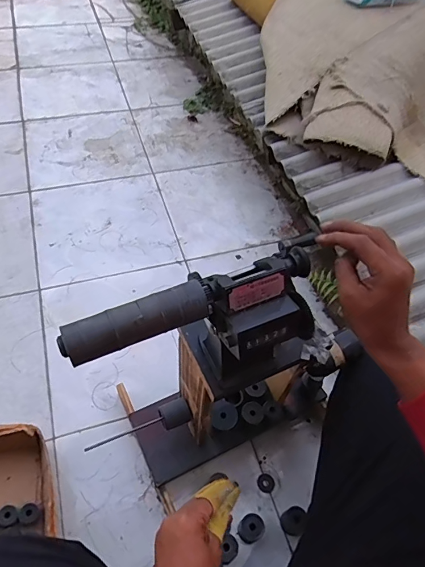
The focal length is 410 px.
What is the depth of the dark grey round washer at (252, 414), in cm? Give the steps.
Edge pixels: (252, 401), (252, 425)
Physical size: about 4.8 cm
Size in pixels = 425 - 401 = 24 px
Depth = focal length * physical size / size in pixels = 410 * 4.8 / 24 = 82.0 cm
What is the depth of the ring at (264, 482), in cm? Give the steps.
Edge pixels: (266, 473), (266, 493)
Physical size: about 4.2 cm
Size in pixels = 493 - 473 = 20 px
Depth = focal length * physical size / size in pixels = 410 * 4.2 / 20 = 86.1 cm
